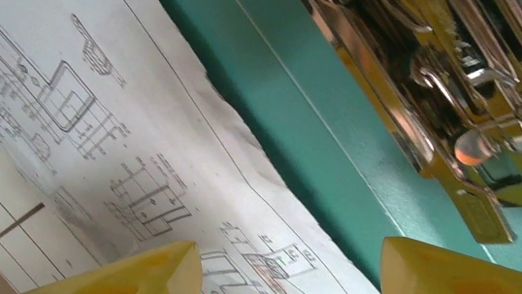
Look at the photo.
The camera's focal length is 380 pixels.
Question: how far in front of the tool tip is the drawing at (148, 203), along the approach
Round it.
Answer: about 8 cm

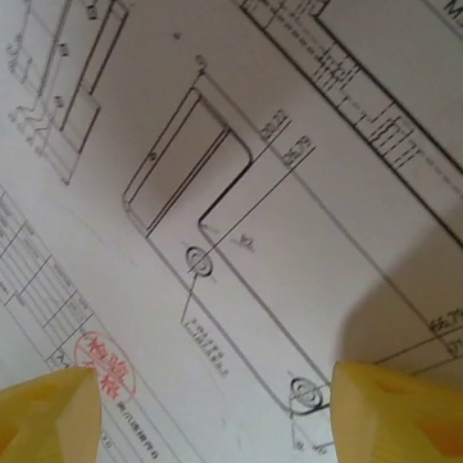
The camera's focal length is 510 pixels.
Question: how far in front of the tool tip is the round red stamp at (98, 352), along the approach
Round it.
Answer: about 7 cm

